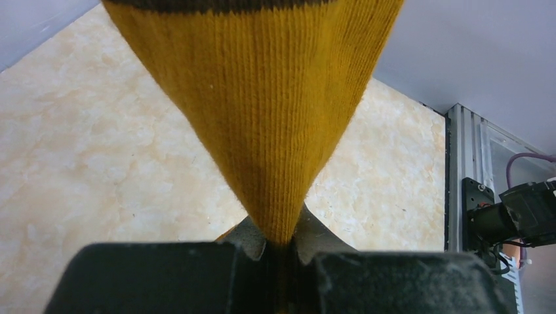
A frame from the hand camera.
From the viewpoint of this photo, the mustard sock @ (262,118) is 5.7 cm away.
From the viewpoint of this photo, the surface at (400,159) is 53.8 cm away.
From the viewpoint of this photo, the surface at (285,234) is 8.3 cm away.
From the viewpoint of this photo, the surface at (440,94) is 68.6 cm away.
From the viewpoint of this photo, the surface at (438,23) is 56.5 cm away.
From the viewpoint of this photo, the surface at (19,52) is 38.8 cm away.
